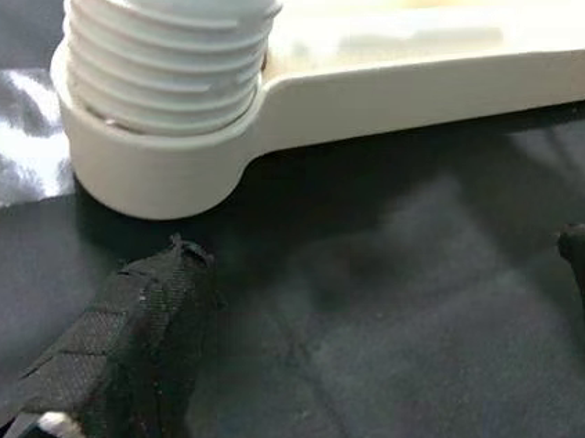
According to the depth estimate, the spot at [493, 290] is 208 mm from the camera.
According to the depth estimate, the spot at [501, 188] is 241 mm from the camera.
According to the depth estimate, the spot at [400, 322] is 189 mm from the camera.
